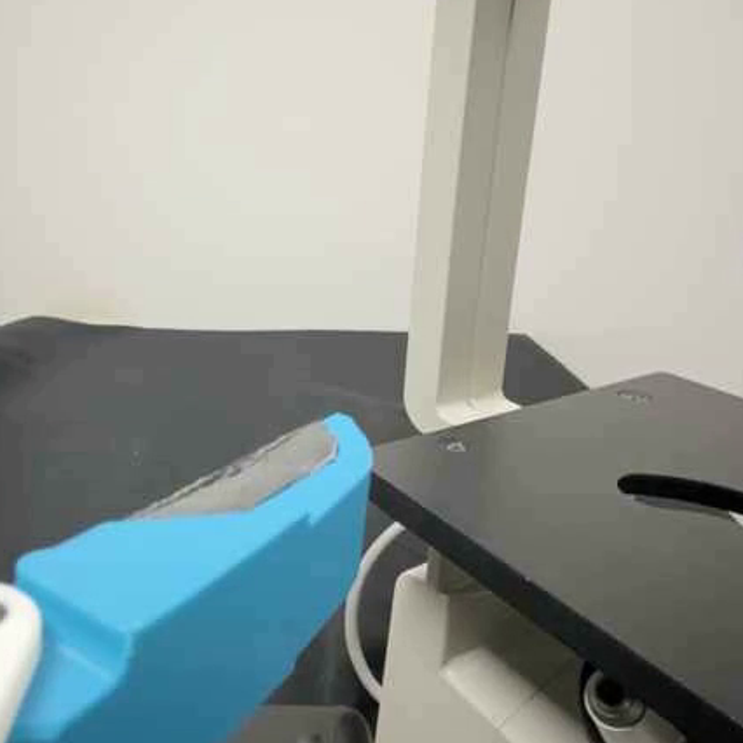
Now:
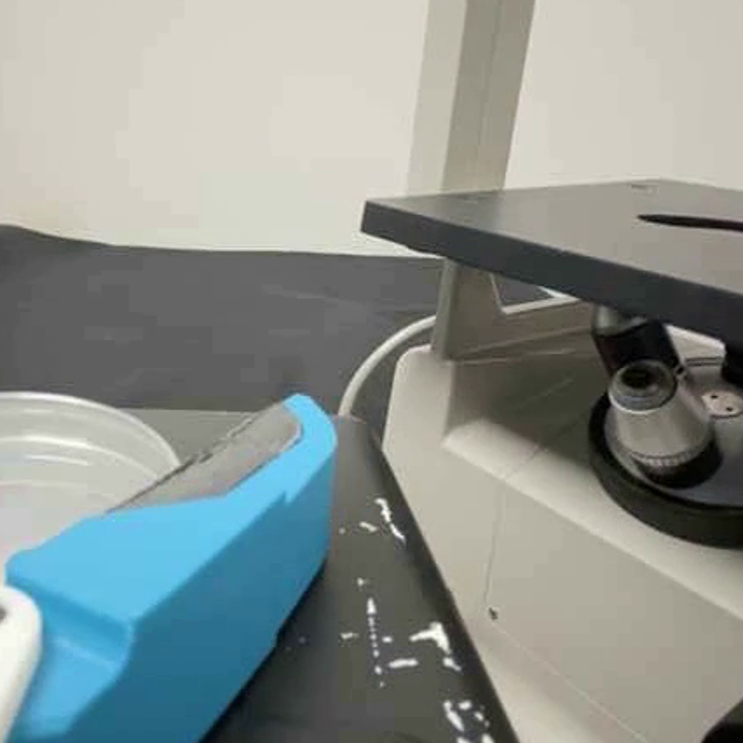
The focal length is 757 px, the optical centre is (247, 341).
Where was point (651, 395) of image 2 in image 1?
[622, 712]
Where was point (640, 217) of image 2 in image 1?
[623, 482]
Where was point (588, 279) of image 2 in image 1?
[557, 616]
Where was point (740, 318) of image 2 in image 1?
[686, 712]
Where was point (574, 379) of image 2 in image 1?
hidden
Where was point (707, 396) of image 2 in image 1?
hidden
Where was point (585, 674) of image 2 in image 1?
out of view
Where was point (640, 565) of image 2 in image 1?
out of view
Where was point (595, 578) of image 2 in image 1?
out of view
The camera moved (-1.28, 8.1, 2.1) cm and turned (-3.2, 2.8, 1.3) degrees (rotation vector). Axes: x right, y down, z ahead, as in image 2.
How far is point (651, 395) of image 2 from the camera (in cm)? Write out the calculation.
Same point in image 1: (622, 712)
Lens distortion: small
With the camera's turn undone = (622, 712) rotated by (3.2, -2.8, -1.3) degrees = (576, 646)
Parallax in y = 646 − 395 = 251 px
Pixels from centre = 646 − 341 = 305 px
Depth = (focal length × move down − pixels from centre × move ahead) / parallax = (757 × 8.1 − 305 × 2.1) / 251 = (6131.7 − 640.5) / 251 = 5491.2 / 251 = 21.9 cm
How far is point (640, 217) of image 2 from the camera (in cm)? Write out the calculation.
Same point in image 1: (623, 482)
Lens distortion: small
With the camera's turn undone = (623, 482) rotated by (3.2, -2.8, -1.3) degrees = (578, 428)
Parallax in y = 428 − 217 = 211 px
Pixels from centre = 428 − 341 = 87 px
Depth = (focal length × move down − pixels from centre × move ahead) / parallax = (757 × 8.1 − 87 × 2.1) / 211 = (6131.7 − 182.7) / 211 = 5949 / 211 = 28.2 cm
